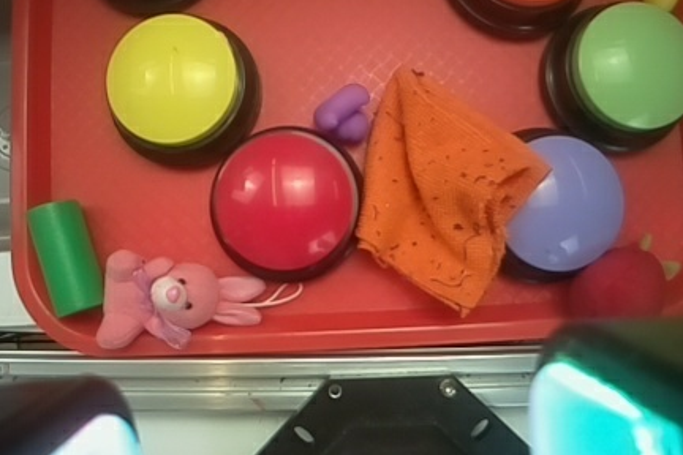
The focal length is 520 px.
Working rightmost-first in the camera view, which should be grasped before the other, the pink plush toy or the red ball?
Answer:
the red ball
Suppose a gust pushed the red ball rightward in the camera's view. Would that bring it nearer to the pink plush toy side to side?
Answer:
no
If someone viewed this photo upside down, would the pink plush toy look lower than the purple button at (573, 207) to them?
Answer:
no
